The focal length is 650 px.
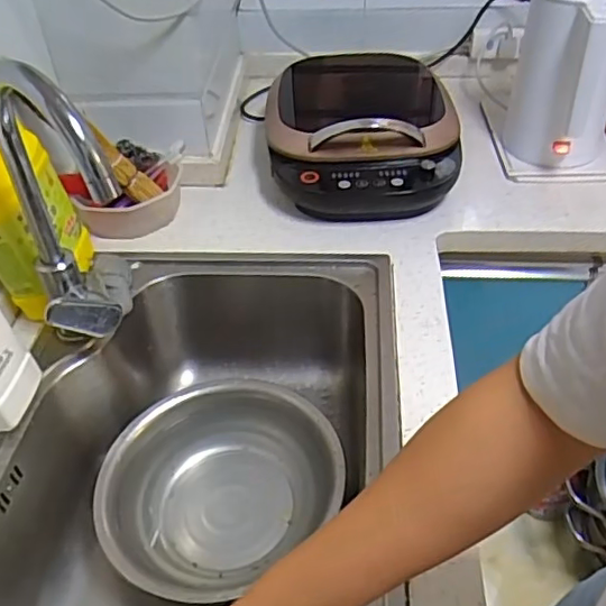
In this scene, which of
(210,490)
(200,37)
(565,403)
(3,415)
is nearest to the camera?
(565,403)

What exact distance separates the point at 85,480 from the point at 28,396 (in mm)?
151

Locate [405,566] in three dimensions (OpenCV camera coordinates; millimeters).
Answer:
(62, 157, 393)

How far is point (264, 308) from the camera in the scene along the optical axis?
0.90m

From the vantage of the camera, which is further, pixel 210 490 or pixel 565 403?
pixel 210 490

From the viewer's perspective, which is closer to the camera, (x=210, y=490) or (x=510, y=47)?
(x=210, y=490)

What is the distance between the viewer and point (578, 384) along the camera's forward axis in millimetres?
332

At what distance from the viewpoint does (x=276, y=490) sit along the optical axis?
2.632ft

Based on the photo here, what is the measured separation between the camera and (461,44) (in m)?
1.22

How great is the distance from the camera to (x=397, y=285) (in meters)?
0.83

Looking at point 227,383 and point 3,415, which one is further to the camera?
point 227,383

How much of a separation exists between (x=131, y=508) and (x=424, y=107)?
112.5 cm

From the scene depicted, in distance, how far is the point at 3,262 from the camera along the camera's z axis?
0.73 metres

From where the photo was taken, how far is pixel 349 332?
837 millimetres

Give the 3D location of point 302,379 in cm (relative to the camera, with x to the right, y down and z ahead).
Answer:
(0.0, 10.9, 92.6)

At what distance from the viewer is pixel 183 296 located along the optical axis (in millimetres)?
879

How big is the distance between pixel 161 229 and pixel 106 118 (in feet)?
0.66

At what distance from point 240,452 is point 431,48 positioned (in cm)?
84.9

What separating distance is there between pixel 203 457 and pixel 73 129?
459 millimetres

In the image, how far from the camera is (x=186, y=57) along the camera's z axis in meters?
1.16

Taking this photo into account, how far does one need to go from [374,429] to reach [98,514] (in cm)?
31.6

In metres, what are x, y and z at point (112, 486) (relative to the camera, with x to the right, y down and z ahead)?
(-0.215, 0.207, 0.747)

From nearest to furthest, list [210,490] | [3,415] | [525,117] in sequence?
[3,415] → [210,490] → [525,117]
